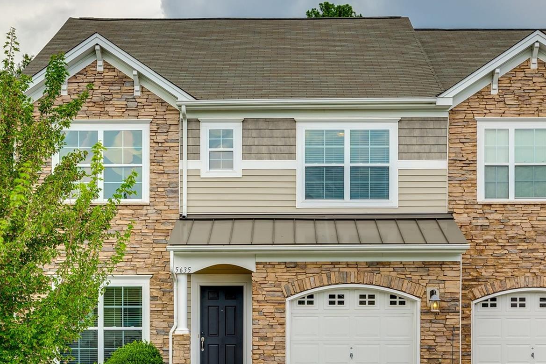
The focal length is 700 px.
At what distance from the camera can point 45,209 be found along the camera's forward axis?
9.88 m

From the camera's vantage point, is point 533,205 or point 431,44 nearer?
point 533,205

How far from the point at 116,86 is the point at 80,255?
6596 mm

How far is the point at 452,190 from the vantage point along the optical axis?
647 inches

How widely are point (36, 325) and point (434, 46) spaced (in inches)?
569

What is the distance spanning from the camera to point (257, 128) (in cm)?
1634

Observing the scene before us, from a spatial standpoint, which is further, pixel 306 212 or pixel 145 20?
pixel 145 20

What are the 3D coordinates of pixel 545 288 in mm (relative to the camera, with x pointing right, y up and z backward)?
(6079, -2396, -16206)

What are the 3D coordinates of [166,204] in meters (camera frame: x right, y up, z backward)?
(-2.46, -0.52, -16.05)

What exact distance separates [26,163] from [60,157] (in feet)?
20.2

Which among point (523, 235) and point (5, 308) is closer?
point (5, 308)

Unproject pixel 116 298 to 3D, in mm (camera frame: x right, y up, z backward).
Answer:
(-3604, -2671, -15838)

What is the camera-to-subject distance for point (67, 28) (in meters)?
20.1

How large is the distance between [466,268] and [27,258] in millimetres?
10133

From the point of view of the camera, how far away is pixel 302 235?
15.4 meters

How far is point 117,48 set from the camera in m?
15.9

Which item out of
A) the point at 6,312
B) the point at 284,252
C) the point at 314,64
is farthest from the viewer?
the point at 314,64

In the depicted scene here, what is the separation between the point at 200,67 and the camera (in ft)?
59.5

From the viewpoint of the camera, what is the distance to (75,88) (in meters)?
16.1

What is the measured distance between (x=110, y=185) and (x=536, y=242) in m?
9.77

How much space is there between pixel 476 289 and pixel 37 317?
33.5 feet

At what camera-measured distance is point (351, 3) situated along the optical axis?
1398 inches

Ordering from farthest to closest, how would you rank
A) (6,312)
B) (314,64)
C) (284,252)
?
(314,64) → (284,252) → (6,312)
